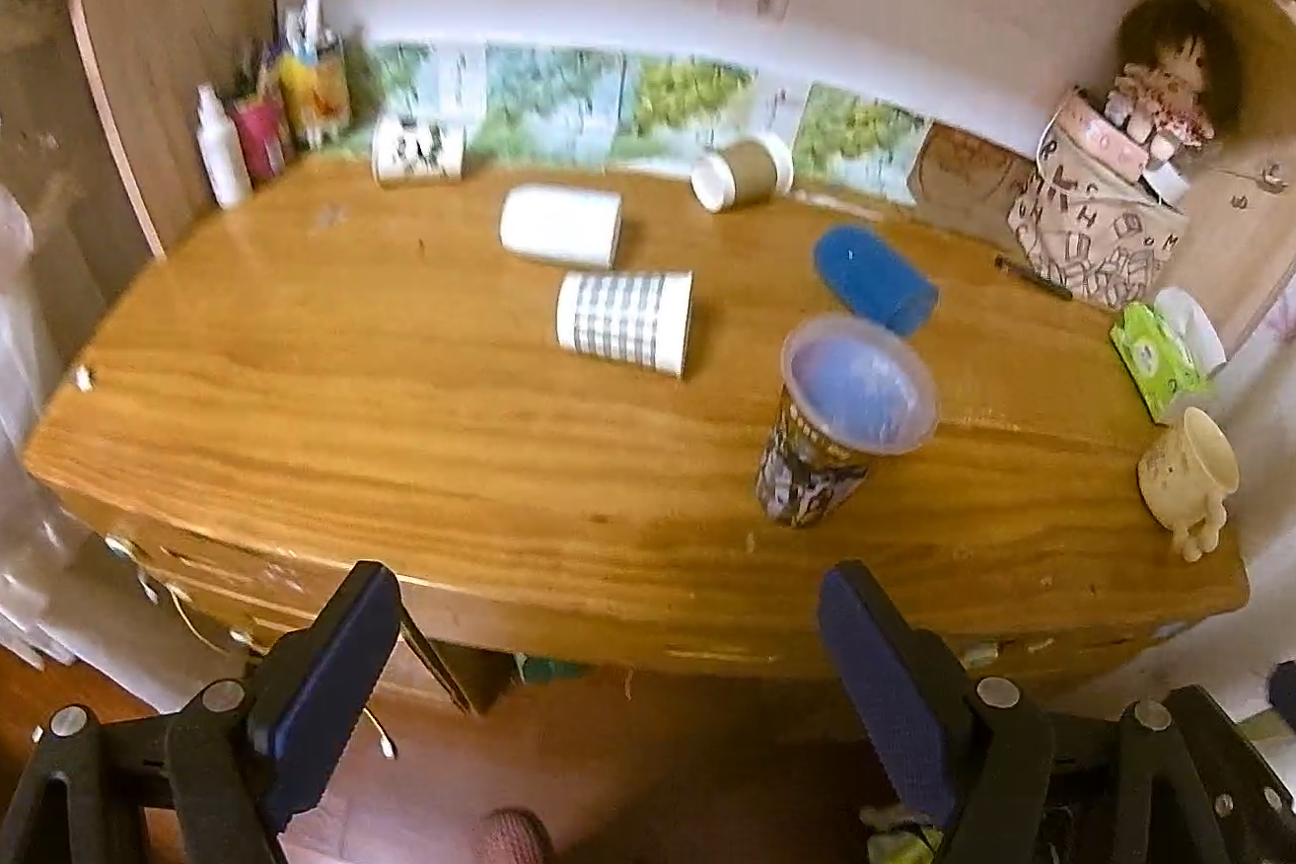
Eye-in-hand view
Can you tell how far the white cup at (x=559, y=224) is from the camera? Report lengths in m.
0.444

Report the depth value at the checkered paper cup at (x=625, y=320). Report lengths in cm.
37.6

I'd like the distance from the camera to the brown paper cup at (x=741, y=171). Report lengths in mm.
518

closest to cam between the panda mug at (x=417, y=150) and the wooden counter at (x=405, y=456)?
wooden counter

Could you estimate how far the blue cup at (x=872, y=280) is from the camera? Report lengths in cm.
43.6

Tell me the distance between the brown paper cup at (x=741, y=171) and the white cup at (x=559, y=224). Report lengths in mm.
193

